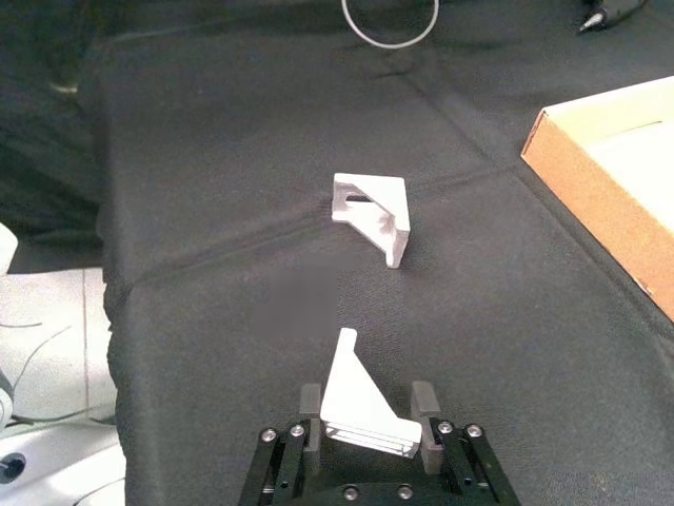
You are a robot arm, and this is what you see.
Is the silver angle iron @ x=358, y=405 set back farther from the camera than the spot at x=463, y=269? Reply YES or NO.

NO

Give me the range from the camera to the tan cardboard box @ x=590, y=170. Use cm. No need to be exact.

25 cm

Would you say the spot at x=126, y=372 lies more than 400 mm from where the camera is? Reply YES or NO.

NO

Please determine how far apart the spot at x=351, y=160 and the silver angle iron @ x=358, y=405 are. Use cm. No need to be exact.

18 cm

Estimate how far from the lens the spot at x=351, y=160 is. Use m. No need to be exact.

0.29 m

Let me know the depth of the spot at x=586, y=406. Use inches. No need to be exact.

8 in

